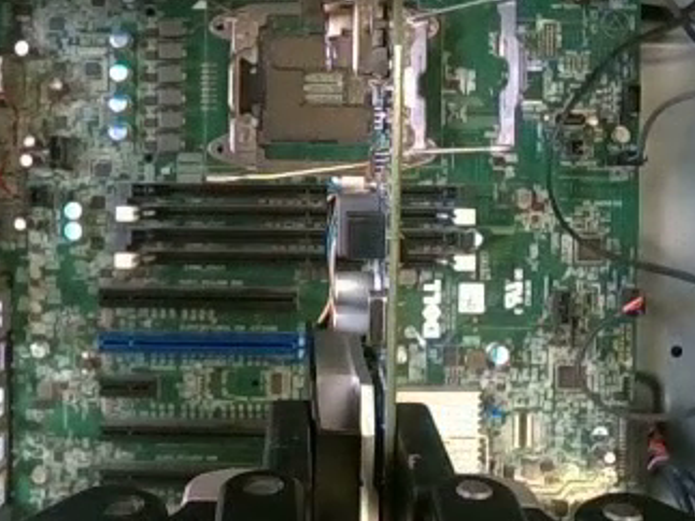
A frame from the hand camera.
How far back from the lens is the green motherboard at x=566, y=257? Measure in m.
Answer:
The z-distance from the camera to the green motherboard at x=566, y=257 is 0.390 m.
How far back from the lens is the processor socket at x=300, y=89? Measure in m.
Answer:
The z-distance from the camera to the processor socket at x=300, y=89 is 0.377 m.
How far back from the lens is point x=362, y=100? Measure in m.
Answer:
The z-distance from the camera to point x=362, y=100 is 0.377 m.
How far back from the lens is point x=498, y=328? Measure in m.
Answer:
The z-distance from the camera to point x=498, y=328 is 0.392 m.
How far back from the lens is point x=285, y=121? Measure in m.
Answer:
The z-distance from the camera to point x=285, y=121 is 0.376 m.
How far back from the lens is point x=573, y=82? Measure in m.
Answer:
The z-distance from the camera to point x=573, y=82 is 0.384 m.
